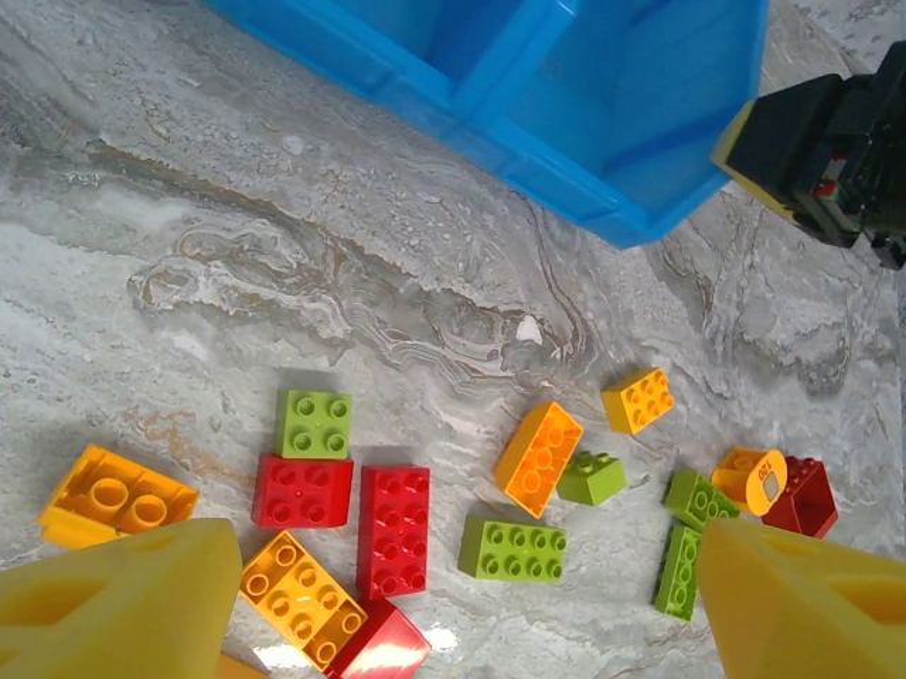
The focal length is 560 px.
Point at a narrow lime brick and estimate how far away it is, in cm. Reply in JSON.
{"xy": [501, 550], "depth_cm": 31.6}
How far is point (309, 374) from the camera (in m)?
0.283
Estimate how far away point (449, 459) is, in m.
0.323
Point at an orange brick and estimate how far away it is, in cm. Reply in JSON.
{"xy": [540, 451], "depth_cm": 33.7}
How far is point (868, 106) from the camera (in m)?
0.229
